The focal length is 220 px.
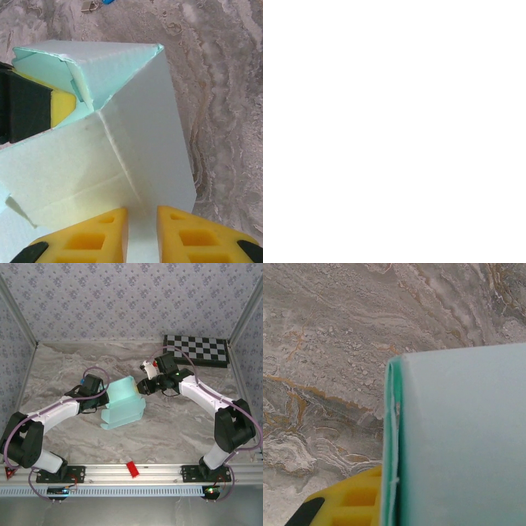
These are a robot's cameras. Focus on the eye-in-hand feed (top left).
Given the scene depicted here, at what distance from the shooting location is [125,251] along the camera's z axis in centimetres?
8.3

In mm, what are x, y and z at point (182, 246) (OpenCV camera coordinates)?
(14, 32, 60)

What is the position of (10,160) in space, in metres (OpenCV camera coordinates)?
(-0.041, 0.010, 0.076)

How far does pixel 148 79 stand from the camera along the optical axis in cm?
9.0

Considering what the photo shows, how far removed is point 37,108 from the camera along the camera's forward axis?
0.639 ft

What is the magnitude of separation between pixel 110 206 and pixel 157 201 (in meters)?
0.022

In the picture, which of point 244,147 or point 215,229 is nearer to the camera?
point 215,229

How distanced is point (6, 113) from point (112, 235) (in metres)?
0.162

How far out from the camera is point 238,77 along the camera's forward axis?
227 mm

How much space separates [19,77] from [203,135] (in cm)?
18.0

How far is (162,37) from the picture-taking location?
0.929 feet

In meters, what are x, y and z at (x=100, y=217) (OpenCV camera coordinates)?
(-0.011, 0.031, 0.081)

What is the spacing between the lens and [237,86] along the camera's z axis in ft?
0.740

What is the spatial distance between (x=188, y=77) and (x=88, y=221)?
0.215 meters

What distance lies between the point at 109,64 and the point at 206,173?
0.175 m

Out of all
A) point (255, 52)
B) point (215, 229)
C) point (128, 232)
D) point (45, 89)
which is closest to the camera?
point (215, 229)

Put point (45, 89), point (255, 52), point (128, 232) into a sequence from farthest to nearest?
point (255, 52), point (45, 89), point (128, 232)

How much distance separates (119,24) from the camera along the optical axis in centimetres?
32.3

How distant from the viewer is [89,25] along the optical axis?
354mm

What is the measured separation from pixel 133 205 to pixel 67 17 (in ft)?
1.269

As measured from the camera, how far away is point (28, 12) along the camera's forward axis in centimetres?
44.7

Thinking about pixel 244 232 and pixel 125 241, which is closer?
pixel 125 241
